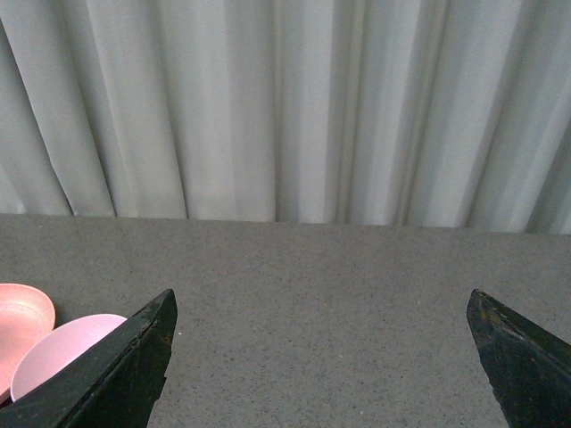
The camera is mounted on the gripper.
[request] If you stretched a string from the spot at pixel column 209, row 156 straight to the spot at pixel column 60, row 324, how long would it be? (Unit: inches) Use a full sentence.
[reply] As the crow flies, the spot at pixel column 209, row 156 to the spot at pixel column 60, row 324 is 13.3 in.
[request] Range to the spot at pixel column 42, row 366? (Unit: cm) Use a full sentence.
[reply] The z-distance from the camera to the spot at pixel column 42, row 366 is 37.8 cm.
